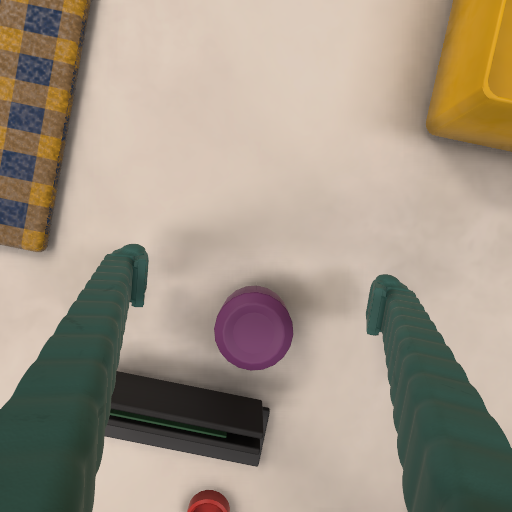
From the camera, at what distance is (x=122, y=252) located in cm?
27.3

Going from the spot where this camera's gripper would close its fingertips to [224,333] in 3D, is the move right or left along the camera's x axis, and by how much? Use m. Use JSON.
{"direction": "left", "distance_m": 0.029}

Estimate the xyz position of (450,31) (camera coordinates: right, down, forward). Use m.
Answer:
(0.182, -0.210, 0.319)

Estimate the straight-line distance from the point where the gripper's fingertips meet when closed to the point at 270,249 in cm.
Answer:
5.4

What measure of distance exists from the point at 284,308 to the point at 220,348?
6.6cm

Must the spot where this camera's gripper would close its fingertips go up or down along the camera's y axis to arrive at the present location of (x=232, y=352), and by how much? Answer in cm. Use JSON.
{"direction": "down", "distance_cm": 5.7}

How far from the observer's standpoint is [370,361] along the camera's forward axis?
34.9cm

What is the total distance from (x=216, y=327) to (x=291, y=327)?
2.57 inches

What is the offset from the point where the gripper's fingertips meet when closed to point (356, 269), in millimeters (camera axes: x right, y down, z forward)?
(99, -12, 42)

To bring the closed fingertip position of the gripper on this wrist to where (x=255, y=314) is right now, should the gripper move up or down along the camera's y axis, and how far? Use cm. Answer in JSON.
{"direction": "down", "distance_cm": 2.5}

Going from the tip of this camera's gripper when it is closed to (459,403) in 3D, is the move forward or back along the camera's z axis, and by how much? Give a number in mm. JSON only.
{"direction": "back", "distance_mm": 193}

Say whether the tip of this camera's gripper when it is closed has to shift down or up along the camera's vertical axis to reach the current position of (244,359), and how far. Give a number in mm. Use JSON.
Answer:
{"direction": "down", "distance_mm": 63}

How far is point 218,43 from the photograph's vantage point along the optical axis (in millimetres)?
334

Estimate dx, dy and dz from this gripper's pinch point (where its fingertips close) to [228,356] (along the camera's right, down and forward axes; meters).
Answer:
(-0.026, 0.061, -0.006)

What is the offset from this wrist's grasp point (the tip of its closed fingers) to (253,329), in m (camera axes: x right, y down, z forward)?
(-0.004, 0.038, -0.007)

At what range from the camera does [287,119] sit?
33.8cm

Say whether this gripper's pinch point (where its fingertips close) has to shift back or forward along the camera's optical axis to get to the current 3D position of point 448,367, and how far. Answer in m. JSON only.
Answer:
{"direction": "back", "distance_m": 0.169}

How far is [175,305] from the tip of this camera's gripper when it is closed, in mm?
98

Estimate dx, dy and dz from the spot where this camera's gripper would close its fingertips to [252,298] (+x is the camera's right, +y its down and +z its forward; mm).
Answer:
(-5, 11, -8)

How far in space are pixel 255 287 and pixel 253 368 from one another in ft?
0.243
